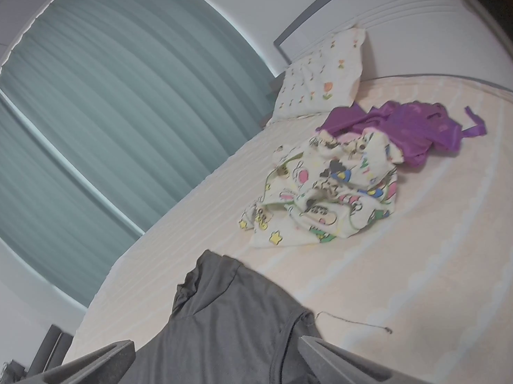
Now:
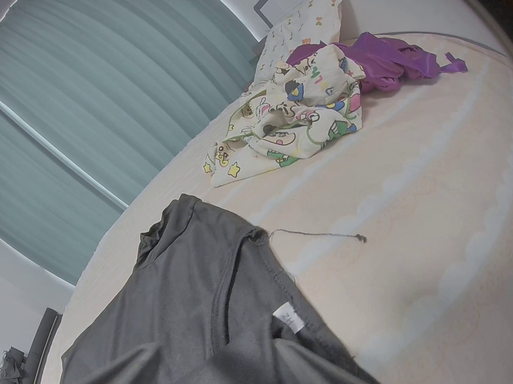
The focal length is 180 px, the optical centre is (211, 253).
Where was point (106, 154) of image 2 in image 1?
[124, 179]
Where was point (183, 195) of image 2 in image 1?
[225, 257]
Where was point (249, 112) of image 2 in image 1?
[284, 172]
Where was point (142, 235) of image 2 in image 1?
[179, 286]
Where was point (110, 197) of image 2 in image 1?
[125, 222]
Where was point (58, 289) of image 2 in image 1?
[65, 305]
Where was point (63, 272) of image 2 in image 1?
[71, 290]
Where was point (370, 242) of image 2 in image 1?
[394, 334]
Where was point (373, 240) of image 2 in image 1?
[397, 332]
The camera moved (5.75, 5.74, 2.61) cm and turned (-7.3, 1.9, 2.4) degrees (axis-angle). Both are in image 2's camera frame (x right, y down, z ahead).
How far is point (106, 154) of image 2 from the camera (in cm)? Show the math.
In image 1: (124, 179)
Lens distortion: too large to triangulate
Depth ≈ 125.8 cm
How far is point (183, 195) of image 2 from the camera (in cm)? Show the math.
In image 1: (225, 257)
Lens distortion: small
Corrected for the turn = (225, 257) rotated by (7.3, -1.9, -2.4) degrees = (219, 234)
Parallax in y = 234 − 195 = 39 px
Pixels from centre = 234 − 253 = -19 px
Depth = (focal length × move down − pixels from centre × move ahead) ÷ parallax = (180 × 5.74 − (-19) × 2.61) ÷ 39 = (1033.2 − (-49.59)) ÷ 39 = 1082.79 ÷ 39 = 27.8 cm
